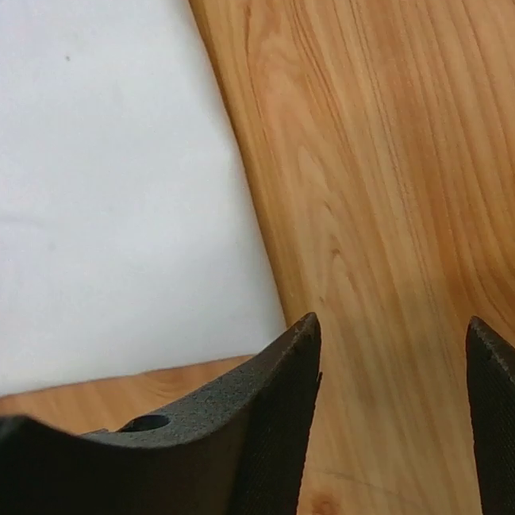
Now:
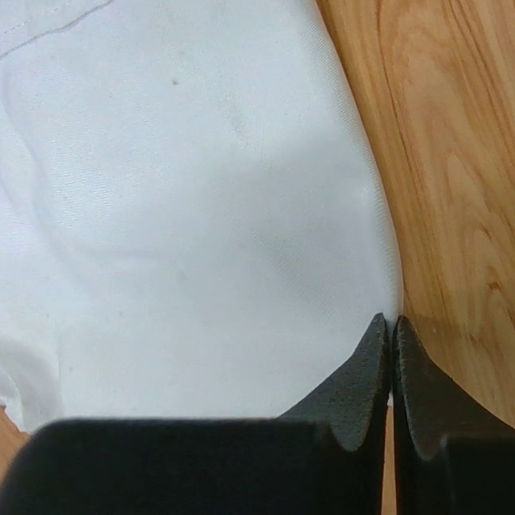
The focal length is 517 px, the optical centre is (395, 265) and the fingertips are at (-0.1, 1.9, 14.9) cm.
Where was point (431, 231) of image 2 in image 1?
[286, 208]
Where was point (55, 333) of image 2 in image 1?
out of view
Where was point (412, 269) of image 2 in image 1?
[272, 242]
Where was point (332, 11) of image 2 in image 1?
[211, 35]
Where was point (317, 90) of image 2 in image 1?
[185, 74]
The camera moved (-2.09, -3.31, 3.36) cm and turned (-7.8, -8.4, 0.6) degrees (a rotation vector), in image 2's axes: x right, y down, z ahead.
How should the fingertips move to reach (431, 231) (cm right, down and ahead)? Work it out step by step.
Same point in image 1: (286, 208)
Lens distortion: small
Without the rotation = (286, 208) rotated by (7.8, 8.4, -0.6) degrees = (361, 138)
Parallax in y = 138 - 231 = -93 px
Pixels from centre = 138 - 265 = -127 px
Depth = (focal length * move down - pixels from centre * move ahead) / parallax = (517 * (-3.31) - (-127) * 3.36) / (-93) = (-1711.27 - (-426.72)) / (-93) = -1284.55 / (-93) = 13.8 cm
Right of the camera = (x - centre x) * depth / focal length = (431 - 395) * 13.8 / 517 = 1.0 cm
Down from the camera = (y - centre y) * depth / focal length = (231 - 265) * 13.8 / 517 = -0.9 cm
From the fingertips = (right, down, depth) - fingertips = (1.0, -0.9, 13.8) - (-0.1, 1.9, 14.9) = (1.1, -2.8, -1.1) cm
Between the fingers? no
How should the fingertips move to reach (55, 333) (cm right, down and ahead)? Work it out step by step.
Same point in image 1: out of view, so can't triangulate
Depth by eye ≈ 22.2 cm
Right of the camera ≈ -14.8 cm
Down from the camera ≈ 2.9 cm
From the fingertips = (right, down, depth) - fingertips = (-14.8, 2.9, 22.2) - (-0.1, 1.9, 14.9) = (-14.7, 1.0, 7.3) cm
Between the fingers? no
